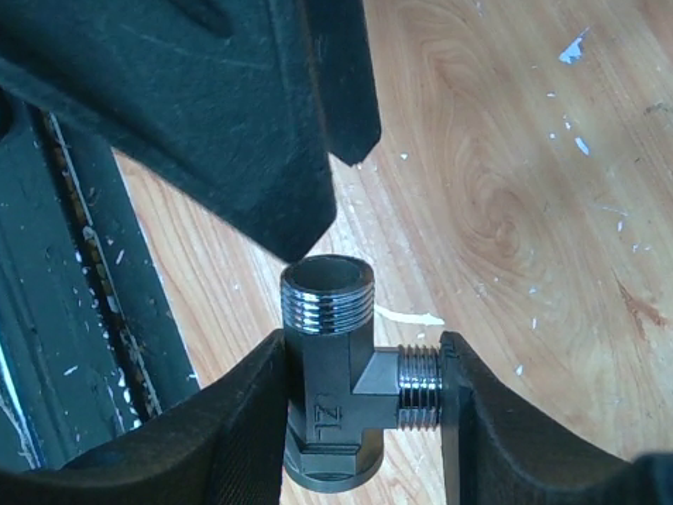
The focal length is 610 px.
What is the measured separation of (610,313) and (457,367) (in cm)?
15.8

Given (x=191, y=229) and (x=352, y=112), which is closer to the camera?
(x=352, y=112)

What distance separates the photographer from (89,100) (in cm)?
9.0

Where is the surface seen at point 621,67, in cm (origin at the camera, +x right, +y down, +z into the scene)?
(12.2, -8.0, 25.0)

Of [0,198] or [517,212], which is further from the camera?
[0,198]

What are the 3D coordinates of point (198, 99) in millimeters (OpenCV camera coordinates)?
(-20, -22, 91)

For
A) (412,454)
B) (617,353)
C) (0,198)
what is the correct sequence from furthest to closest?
(0,198) → (412,454) → (617,353)

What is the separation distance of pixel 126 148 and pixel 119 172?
0.257 metres

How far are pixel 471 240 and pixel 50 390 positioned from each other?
0.770ft

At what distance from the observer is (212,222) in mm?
310

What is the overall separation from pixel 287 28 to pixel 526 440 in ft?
0.215

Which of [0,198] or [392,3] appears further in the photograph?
[0,198]

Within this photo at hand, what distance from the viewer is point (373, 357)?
0.434 feet

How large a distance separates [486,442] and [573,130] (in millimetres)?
209

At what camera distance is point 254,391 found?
10.5cm

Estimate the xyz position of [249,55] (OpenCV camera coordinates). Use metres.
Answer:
(-0.012, -0.028, 0.088)

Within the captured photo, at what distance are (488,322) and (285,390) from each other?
6.05 inches

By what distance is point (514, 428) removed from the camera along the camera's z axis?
84 millimetres

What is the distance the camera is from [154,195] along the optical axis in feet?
1.057

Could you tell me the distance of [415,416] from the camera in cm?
13.2

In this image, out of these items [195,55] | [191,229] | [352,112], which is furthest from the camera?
[191,229]

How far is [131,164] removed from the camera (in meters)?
0.329

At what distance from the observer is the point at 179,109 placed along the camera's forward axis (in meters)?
0.092
